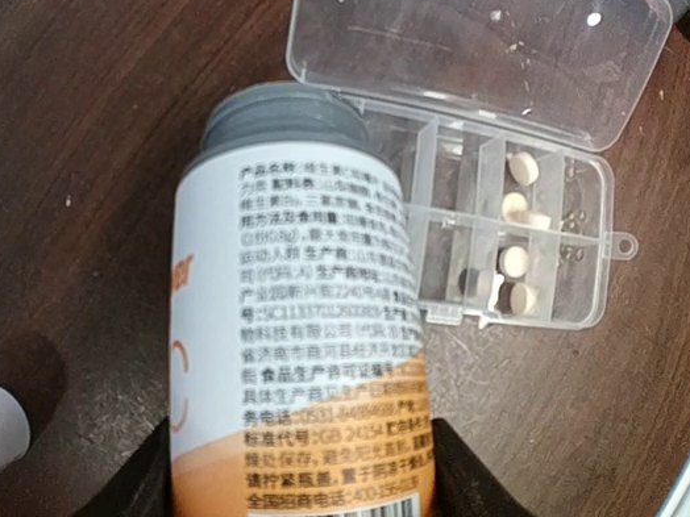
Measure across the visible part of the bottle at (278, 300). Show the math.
Physical size ≈ 4.5 cm
Edge pixels: (171, 300), (415, 300)
Size in pixels = 415 - 171 = 244 px
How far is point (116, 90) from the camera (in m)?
0.154
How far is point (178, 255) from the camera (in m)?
0.082
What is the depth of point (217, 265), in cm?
7.4
